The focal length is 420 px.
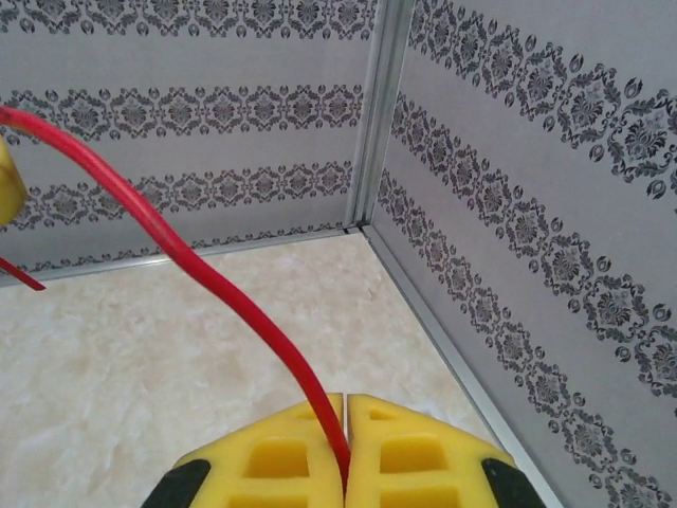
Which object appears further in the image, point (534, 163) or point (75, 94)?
point (75, 94)

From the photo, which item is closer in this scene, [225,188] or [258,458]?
[258,458]

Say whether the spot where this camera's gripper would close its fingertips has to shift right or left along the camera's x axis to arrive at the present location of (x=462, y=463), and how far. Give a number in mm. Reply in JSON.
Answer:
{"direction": "right", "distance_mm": 18}

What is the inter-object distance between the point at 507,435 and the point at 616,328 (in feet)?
0.680

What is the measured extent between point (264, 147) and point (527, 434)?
0.546 metres

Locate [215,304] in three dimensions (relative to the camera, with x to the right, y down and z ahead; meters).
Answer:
(-0.175, 0.065, 0.589)

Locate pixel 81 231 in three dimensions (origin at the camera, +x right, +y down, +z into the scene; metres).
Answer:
(-0.402, -0.043, 0.645)

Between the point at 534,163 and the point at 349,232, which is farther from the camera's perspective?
the point at 349,232

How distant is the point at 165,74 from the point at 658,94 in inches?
21.24

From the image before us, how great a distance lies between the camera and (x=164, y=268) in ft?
2.070

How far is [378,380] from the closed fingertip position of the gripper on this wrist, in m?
0.450

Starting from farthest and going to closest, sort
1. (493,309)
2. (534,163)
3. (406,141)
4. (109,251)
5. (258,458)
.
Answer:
(109,251) → (406,141) → (493,309) → (534,163) → (258,458)

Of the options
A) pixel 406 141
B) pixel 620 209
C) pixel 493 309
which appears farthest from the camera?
pixel 406 141

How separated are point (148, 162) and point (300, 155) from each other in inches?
9.30

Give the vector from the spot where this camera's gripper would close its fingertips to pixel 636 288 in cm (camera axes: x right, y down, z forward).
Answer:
(25.0, -1.0, 25.4)

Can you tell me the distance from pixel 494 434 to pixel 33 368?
55.3 cm

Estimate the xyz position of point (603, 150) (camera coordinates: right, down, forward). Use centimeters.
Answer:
(22.8, -9.3, 35.5)

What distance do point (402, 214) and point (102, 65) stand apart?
46.9 centimetres

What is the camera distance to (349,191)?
30.75 inches

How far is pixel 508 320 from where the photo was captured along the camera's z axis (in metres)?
0.497

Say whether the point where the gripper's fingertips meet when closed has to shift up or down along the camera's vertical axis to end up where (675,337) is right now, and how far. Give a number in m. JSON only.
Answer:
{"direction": "down", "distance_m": 0.027}

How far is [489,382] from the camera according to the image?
0.545m

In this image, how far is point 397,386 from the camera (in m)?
0.519

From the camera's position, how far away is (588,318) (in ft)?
1.294

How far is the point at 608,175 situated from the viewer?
13.94 inches

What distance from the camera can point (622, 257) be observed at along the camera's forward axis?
0.354m

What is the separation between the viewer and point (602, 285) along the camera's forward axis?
376 millimetres
